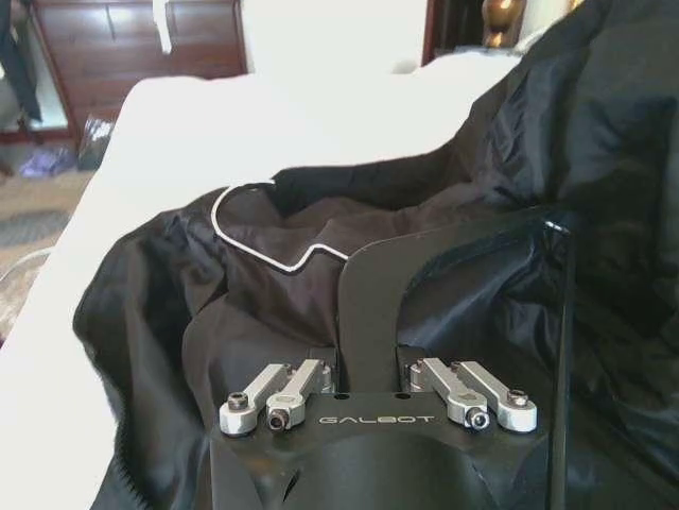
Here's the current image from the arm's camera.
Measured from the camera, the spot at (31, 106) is 2.25 m away.
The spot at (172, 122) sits 0.98 m from the camera.
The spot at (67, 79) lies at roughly 2.53 m from the camera.
